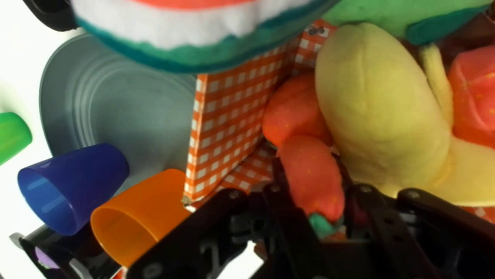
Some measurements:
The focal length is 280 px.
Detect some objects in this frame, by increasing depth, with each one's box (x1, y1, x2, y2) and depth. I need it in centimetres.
yellow plush banana: [316, 23, 495, 207], 11.7 cm
green plush toy: [323, 0, 492, 45], 12.1 cm
orange checkered box: [183, 20, 335, 208], 17.0 cm
blue plastic cup: [18, 144, 130, 236], 24.9 cm
orange plastic cup: [90, 169, 190, 267], 27.7 cm
gray plastic bowl: [39, 34, 196, 193], 29.5 cm
black plastic object: [12, 225, 121, 279], 33.2 cm

